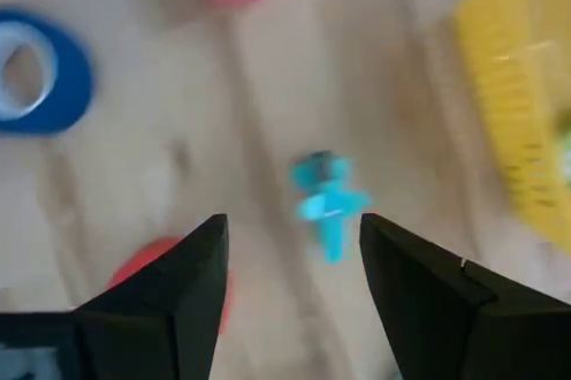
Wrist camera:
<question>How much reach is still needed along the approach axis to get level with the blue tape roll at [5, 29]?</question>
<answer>About 3.6 inches.</answer>
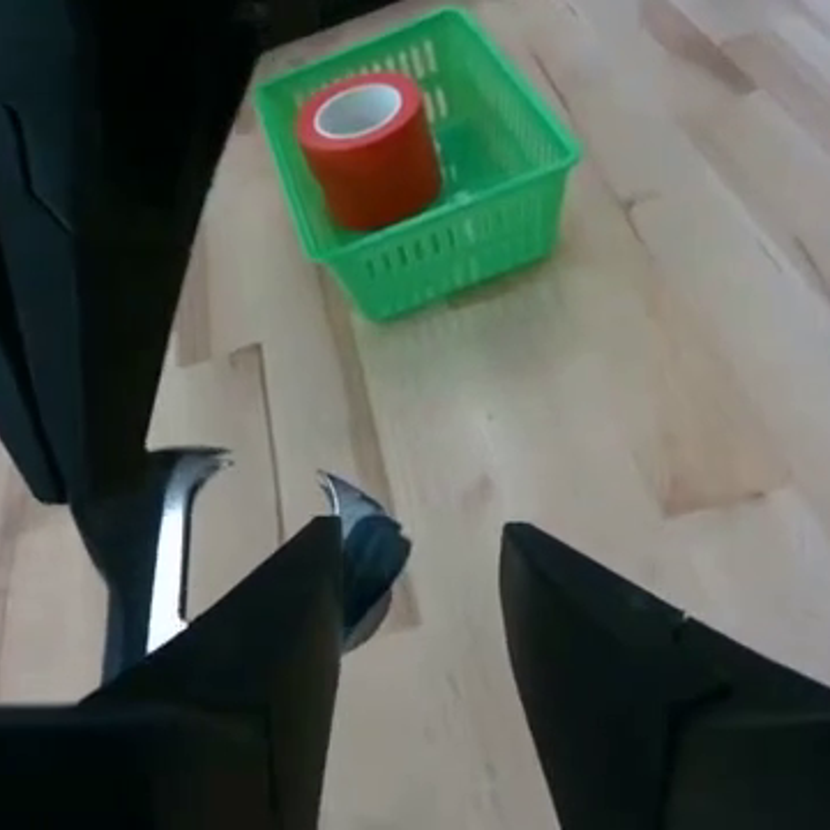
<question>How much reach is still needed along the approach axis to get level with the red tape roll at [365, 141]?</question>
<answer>About 11.2 inches.</answer>
